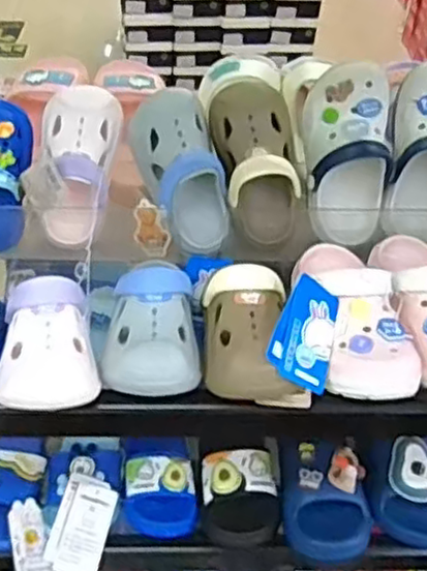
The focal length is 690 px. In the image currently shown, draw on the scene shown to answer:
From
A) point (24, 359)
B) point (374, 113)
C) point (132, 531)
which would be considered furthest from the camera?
point (132, 531)

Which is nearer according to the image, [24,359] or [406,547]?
[24,359]

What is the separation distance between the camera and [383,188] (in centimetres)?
73.3

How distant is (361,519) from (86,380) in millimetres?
373

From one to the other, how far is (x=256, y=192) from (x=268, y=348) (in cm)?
21.8

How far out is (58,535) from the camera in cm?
75.5

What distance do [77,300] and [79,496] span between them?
0.922 ft

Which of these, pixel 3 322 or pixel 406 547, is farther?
pixel 406 547

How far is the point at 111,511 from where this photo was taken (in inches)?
30.79

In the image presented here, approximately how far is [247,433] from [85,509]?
0.674ft

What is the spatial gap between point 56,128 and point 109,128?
2.17 inches

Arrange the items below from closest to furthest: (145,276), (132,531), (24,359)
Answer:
(24,359), (145,276), (132,531)

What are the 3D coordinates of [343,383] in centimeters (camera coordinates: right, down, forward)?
(10.7, 7.9, 58.9)

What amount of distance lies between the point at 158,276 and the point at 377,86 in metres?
0.315

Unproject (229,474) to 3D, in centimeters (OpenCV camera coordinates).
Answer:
(1.6, 20.5, 78.8)

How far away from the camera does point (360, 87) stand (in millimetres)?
715

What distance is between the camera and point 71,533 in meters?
0.761

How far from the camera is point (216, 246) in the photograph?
74.3cm

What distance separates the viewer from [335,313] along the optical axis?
606mm

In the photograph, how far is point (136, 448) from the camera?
860 mm

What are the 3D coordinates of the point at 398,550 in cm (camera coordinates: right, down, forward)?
(20.1, 28.7, 80.0)

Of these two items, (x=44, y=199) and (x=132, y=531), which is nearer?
(x=44, y=199)

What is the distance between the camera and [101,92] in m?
0.698
